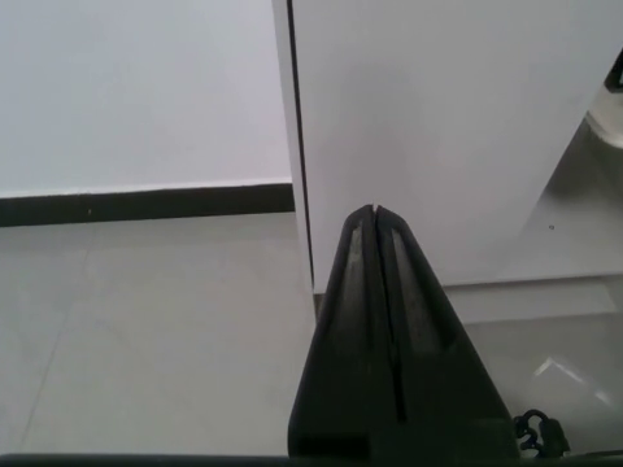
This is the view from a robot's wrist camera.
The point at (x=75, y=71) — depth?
Maybe 0.521 m.
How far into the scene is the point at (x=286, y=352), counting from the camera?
The point at (x=286, y=352) sits about 0.571 m away.
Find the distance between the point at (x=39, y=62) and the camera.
Around 0.511 m.
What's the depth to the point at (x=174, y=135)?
0.590 m.
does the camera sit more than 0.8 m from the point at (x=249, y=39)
No.
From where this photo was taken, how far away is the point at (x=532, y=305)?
Roughly 0.589 m from the viewpoint.
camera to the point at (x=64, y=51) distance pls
It's about 0.502 m away.
